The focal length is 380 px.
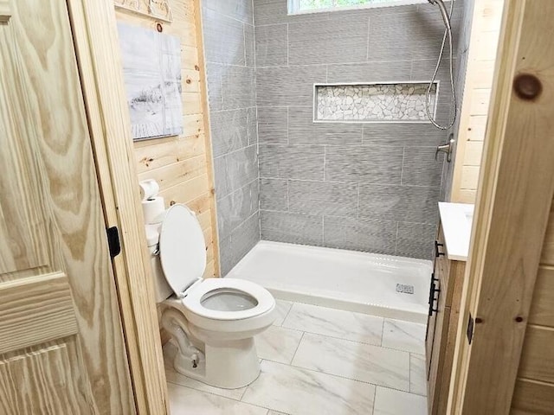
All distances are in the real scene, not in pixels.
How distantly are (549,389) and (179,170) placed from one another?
1866 millimetres

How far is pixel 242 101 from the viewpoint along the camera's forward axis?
2820mm

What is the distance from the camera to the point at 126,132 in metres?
1.02

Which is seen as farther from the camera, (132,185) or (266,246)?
(266,246)

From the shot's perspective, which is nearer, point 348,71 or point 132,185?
point 132,185

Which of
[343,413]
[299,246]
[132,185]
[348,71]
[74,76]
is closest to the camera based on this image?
[74,76]

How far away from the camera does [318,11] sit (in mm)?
2727

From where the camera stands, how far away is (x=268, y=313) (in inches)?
71.1

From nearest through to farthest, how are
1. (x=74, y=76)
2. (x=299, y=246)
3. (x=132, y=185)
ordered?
(x=74, y=76)
(x=132, y=185)
(x=299, y=246)

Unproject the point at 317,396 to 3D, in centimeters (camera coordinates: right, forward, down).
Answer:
(19, 183, 90)

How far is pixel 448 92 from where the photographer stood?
102 inches

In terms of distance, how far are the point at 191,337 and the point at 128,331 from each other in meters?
0.99

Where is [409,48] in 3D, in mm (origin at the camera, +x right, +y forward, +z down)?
(894, 2592, -1075)

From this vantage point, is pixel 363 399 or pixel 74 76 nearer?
pixel 74 76

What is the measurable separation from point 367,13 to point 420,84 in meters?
0.61

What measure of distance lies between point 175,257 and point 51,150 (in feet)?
3.57

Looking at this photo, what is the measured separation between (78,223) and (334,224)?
2.43 m

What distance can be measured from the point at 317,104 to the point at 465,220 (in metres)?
1.64

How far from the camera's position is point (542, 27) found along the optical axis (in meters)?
0.56

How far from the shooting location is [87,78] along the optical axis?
888 millimetres

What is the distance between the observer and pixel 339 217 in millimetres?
3123

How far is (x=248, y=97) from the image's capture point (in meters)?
2.91

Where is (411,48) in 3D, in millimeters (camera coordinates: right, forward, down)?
(910, 2588, -1074)
